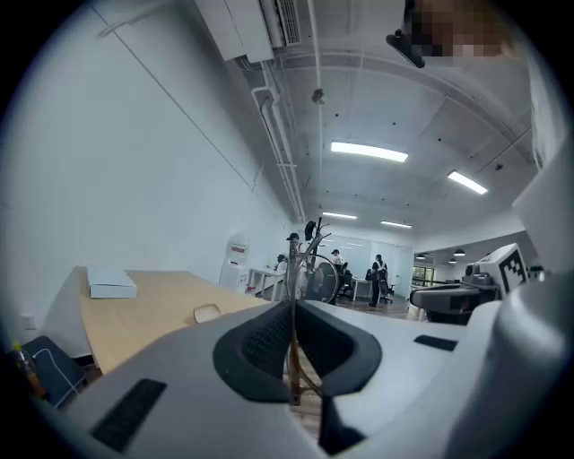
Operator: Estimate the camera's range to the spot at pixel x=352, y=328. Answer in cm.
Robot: 6 cm.
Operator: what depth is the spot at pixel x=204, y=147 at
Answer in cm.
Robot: 116 cm.
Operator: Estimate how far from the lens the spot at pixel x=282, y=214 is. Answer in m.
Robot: 4.25 m.
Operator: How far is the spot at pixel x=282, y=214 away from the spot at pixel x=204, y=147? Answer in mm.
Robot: 3186 mm.
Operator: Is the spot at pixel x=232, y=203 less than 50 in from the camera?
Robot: No.
